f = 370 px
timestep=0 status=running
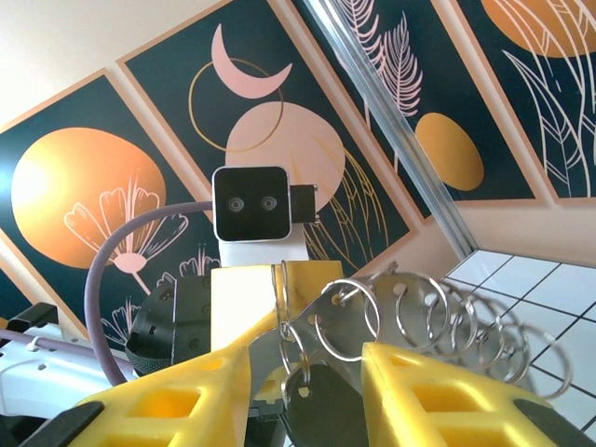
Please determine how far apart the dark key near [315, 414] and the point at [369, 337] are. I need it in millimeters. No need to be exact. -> 25
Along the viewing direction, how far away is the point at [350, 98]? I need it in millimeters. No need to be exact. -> 792
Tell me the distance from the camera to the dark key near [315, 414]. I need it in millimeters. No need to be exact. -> 96
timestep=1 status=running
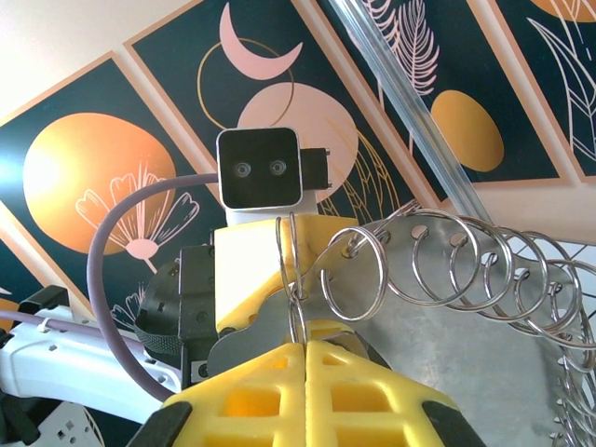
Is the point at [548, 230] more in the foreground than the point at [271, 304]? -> no
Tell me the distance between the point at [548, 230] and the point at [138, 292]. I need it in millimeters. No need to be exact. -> 783
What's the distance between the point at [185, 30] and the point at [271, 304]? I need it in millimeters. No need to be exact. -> 729
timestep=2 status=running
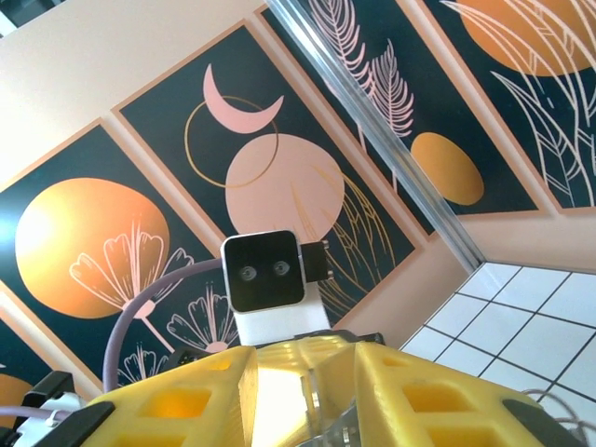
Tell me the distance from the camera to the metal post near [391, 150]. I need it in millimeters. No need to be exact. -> 805
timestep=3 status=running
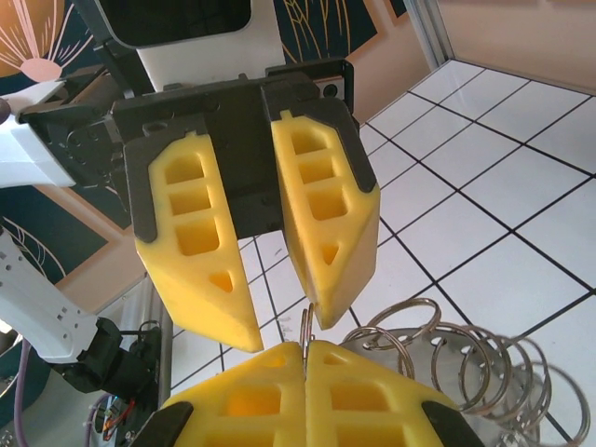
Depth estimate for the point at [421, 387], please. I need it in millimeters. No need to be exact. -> 67
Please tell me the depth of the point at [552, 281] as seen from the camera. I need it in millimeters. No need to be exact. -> 344
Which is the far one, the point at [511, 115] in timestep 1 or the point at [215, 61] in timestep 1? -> point at [215, 61] in timestep 1
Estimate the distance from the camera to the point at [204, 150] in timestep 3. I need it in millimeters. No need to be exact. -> 113
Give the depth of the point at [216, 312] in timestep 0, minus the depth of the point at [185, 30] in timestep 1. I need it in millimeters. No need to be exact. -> -559
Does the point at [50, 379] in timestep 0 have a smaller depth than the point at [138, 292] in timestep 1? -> yes
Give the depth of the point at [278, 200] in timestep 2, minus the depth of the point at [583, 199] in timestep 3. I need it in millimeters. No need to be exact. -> 389
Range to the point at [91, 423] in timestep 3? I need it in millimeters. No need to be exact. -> 588
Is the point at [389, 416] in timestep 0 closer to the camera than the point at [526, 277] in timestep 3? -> yes
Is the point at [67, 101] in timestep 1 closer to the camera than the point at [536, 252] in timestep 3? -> no
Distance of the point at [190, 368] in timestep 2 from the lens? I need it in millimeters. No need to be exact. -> 77
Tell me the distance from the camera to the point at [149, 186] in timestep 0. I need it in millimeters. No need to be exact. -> 705
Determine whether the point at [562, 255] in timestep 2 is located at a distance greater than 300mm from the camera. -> yes
